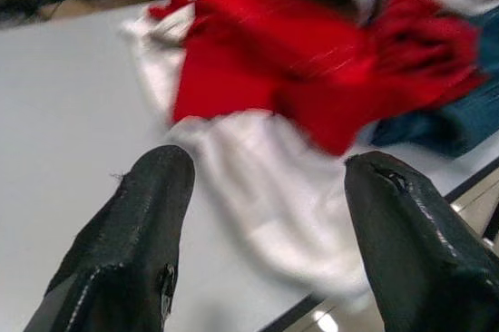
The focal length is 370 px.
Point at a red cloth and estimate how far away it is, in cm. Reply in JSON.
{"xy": [268, 48], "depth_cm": 29.9}
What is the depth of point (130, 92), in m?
0.400
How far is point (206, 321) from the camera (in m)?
0.193
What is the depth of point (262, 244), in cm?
21.3
